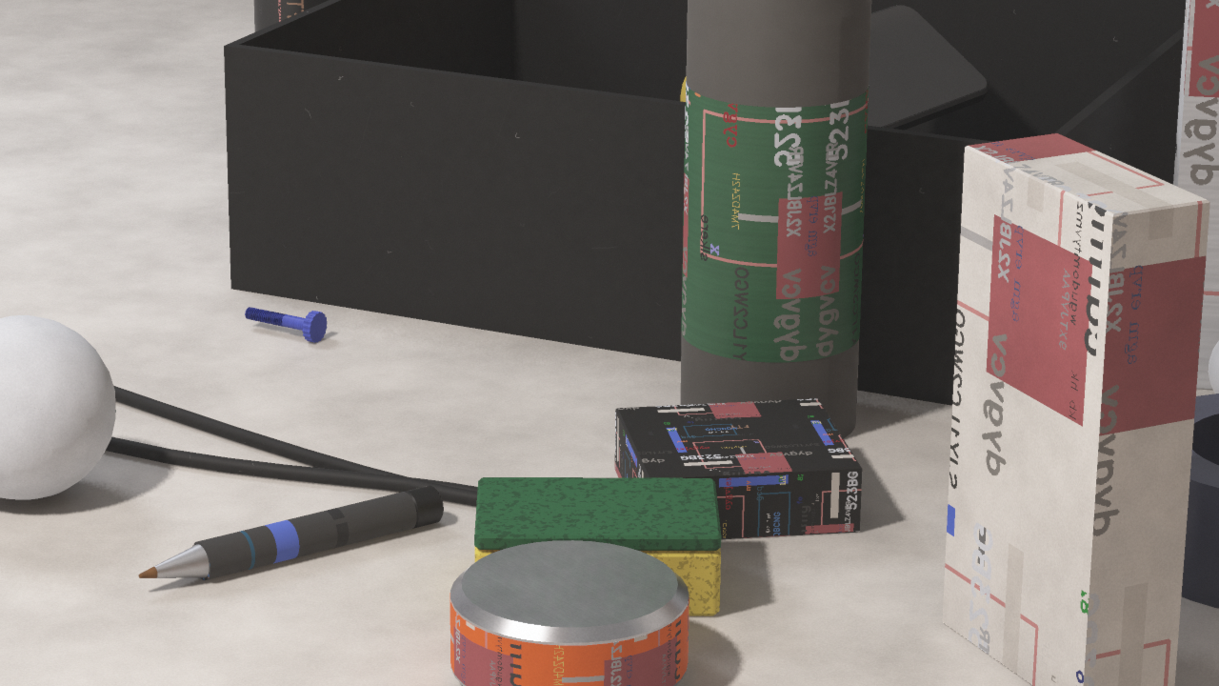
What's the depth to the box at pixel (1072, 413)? 1.13 metres
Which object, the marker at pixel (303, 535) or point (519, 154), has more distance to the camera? point (519, 154)
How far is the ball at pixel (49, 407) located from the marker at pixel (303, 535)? 0.11 metres
